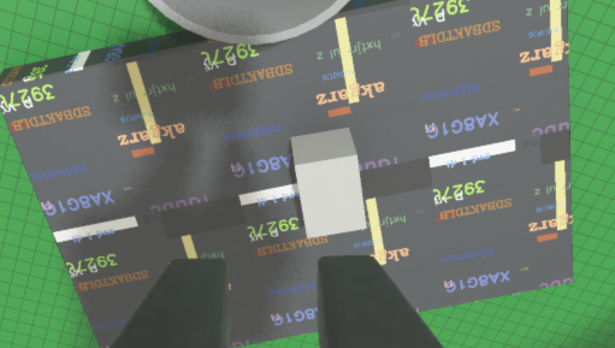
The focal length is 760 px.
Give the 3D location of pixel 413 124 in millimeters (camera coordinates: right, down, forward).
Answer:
(50, -23, 360)

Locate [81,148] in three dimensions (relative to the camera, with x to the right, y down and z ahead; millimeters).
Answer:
(-106, -12, 352)

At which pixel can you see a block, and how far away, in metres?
(329, 182), 0.339 metres

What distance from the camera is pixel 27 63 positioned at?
1.160ft

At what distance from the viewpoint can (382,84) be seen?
349mm

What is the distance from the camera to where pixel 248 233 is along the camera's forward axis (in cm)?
38.2

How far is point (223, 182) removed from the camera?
36.7cm

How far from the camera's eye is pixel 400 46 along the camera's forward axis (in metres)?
0.34

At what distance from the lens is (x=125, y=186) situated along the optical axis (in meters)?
0.36

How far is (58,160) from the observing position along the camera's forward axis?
35.4 centimetres

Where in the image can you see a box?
(230, 116)

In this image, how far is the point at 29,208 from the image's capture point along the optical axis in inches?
15.42
